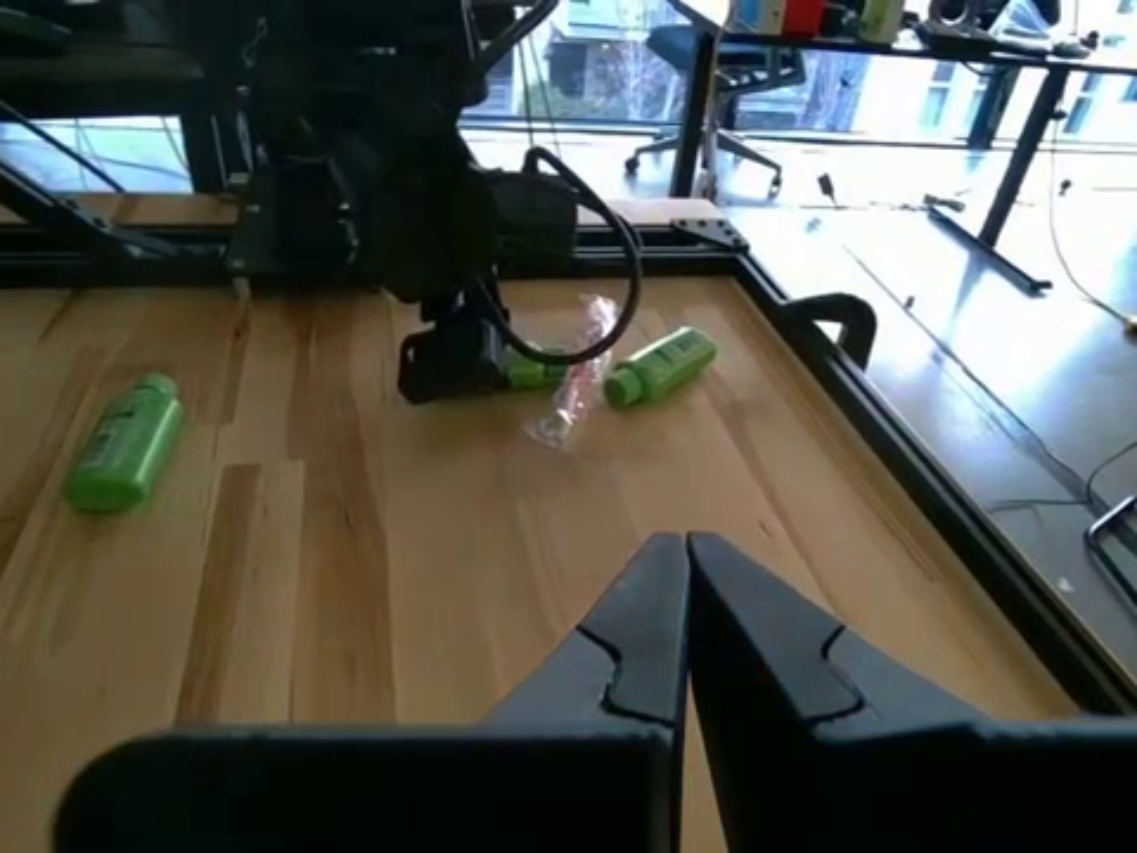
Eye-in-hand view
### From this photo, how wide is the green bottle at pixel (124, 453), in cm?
roughly 4.2 centimeters

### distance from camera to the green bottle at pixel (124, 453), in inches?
roughly 15.8 inches

